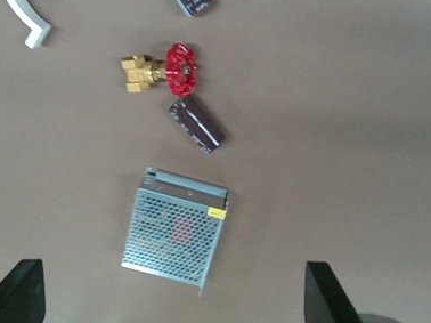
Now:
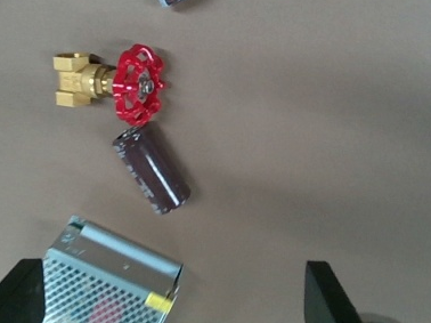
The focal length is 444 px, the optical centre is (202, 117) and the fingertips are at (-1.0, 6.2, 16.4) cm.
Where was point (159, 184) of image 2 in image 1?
[203, 133]
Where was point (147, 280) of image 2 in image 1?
[206, 200]
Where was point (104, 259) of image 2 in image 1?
[175, 191]
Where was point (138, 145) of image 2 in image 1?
[185, 110]
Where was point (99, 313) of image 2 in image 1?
[178, 227]
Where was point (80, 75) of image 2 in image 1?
[141, 70]
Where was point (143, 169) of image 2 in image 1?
[191, 125]
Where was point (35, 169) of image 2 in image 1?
[118, 139]
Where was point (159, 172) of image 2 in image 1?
[202, 125]
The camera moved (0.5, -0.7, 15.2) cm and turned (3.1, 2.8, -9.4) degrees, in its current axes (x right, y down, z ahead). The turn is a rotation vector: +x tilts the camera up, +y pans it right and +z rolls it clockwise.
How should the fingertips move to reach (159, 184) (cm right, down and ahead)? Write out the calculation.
Same point in image 1: (203, 133)
Lens distortion: small
With the camera's turn undone = (203, 133) rotated by (-3.1, -2.8, 9.4) degrees = (177, 155)
Shift in y = 155 − 184 = -29 px
Pixels from centre = 155 − 117 = 38 px
Depth = (focal length × move down − pixels from centre × move ahead) / shift = (444 × (-0.7) − 38 × 15.2) / (-29) = (-310.8 − 577.6) / (-29) = -888.4 / (-29) = 30.6 cm
Right of the camera = (x − centre x) × depth / focal length = (159 − 202) × 30.6 / 444 = -3.0 cm
Down from the camera = (y − centre y) × depth / focal length = (184 − 117) × 30.6 / 444 = 4.6 cm
Offset = (right, down, depth) − fingertips = (-3.0, 4.6, 30.6) − (-1.0, 6.2, 16.4) = (-2.0, -1.6, 14.2) cm
If I closed now, would that point be between the fingertips? no
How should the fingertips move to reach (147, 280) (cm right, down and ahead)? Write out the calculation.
Same point in image 1: (206, 200)
Lens distortion: small
With the camera's turn undone = (206, 200) rotated by (-3.1, -2.8, 9.4) degrees = (169, 223)
Shift in y = 223 − 280 = -57 px
Pixels from centre = 223 − 117 = 106 px
Depth = (focal length × move down − pixels from centre × move ahead) / shift = (444 × (-0.7) − 106 × 15.2) / (-57) = (-310.8 − 1611.2) / (-57) = -1922 / (-57) = 33.7 cm
Right of the camera = (x − centre x) × depth / focal length = (147 − 202) × 33.7 / 444 = -4.2 cm
Down from the camera = (y − centre y) × depth / focal length = (280 − 117) × 33.7 / 444 = 12.4 cm
Offset = (right, down, depth) − fingertips = (-4.2, 12.4, 33.7) − (-1.0, 6.2, 16.4) = (-3.2, 6.2, 17.3) cm
If I closed now, would that point be between the fingertips? no
